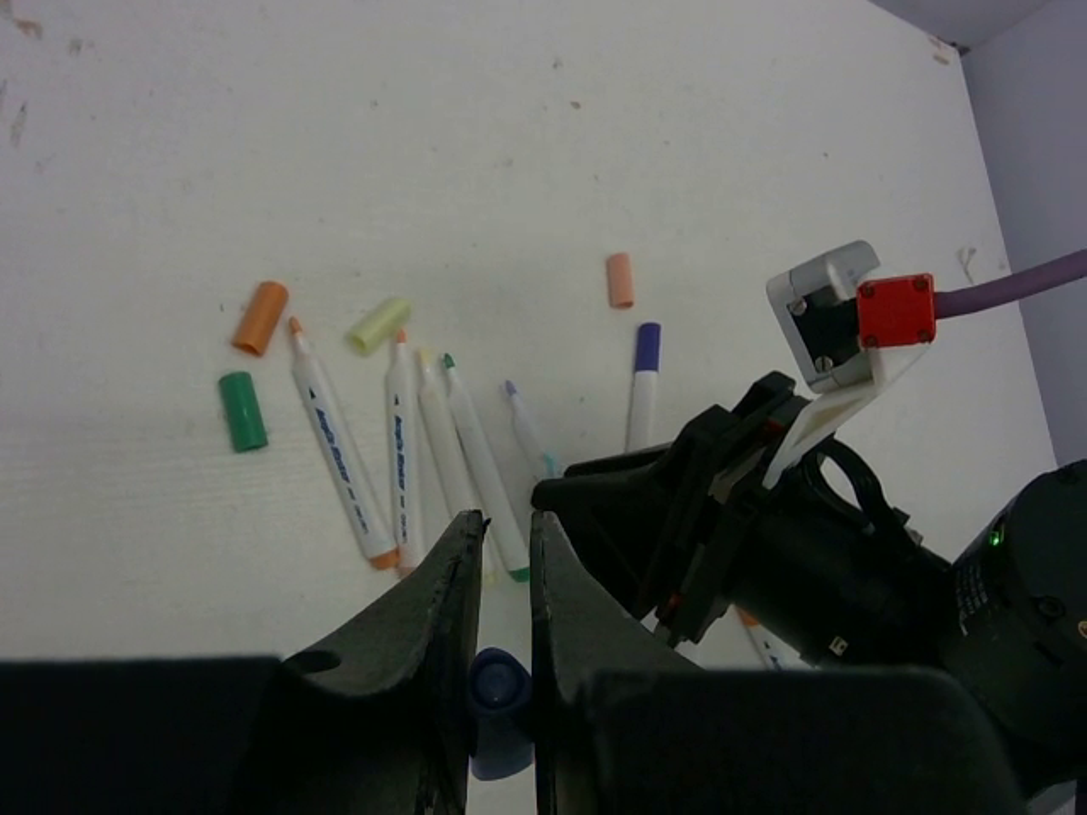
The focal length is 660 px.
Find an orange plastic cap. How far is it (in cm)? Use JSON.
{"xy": [620, 279], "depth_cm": 37.7}
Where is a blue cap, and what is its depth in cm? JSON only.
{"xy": [647, 352], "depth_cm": 37.7}
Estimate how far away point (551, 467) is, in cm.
33.5
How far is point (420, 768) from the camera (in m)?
0.063
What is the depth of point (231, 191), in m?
0.280
